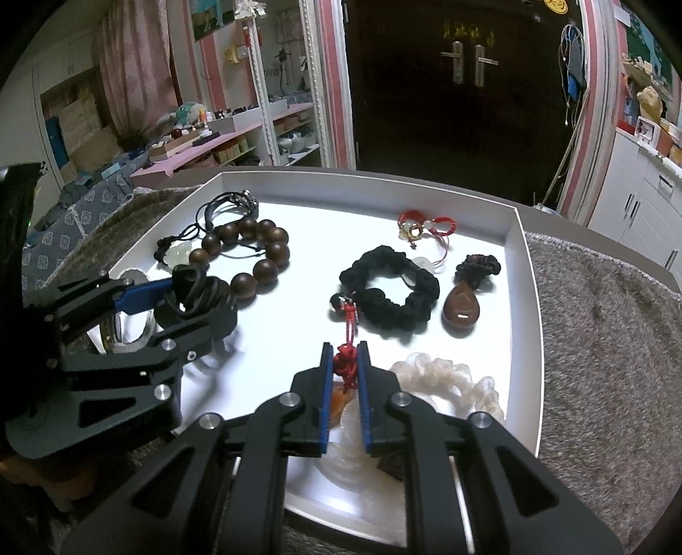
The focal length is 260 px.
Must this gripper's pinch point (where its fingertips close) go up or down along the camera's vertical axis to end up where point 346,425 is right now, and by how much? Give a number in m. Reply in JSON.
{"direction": "down", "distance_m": 0.031}

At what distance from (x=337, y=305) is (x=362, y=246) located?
0.070 metres

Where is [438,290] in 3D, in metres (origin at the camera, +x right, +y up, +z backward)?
(0.063, -0.006, -0.163)

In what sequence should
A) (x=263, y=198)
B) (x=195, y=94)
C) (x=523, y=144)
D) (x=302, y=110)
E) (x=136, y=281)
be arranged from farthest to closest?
(x=302, y=110)
(x=195, y=94)
(x=523, y=144)
(x=263, y=198)
(x=136, y=281)

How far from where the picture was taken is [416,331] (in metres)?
0.156

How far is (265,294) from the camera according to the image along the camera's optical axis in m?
0.187

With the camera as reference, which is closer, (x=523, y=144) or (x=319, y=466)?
(x=319, y=466)

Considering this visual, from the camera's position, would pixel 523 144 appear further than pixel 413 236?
Yes

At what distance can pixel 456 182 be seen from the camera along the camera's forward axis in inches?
59.98

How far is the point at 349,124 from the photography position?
1489 mm

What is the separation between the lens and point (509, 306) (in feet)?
0.525

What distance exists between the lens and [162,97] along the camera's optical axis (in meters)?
1.447

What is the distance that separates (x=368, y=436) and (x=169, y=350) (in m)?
0.088

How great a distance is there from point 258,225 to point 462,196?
0.180 m

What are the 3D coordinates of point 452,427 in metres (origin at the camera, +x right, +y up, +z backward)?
(0.035, -0.046, -0.068)

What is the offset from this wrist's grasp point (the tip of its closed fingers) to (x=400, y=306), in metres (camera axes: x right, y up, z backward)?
(0.035, 0.021, -0.027)

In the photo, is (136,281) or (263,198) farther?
(263,198)

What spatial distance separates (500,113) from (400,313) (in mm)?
1605

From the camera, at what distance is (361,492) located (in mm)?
89

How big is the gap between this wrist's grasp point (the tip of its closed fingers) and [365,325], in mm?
37

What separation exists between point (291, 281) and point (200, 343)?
0.092 metres

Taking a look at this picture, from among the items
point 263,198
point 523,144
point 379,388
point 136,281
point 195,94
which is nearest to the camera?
point 379,388

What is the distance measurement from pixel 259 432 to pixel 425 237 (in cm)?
19.9

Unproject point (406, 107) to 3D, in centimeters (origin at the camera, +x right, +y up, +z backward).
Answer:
(39.3, 105.3, -131.7)

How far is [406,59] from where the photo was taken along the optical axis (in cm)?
108.2

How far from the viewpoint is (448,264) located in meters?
0.193

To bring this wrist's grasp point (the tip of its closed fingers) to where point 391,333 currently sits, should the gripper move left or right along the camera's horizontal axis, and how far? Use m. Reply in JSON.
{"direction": "right", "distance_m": 0.030}
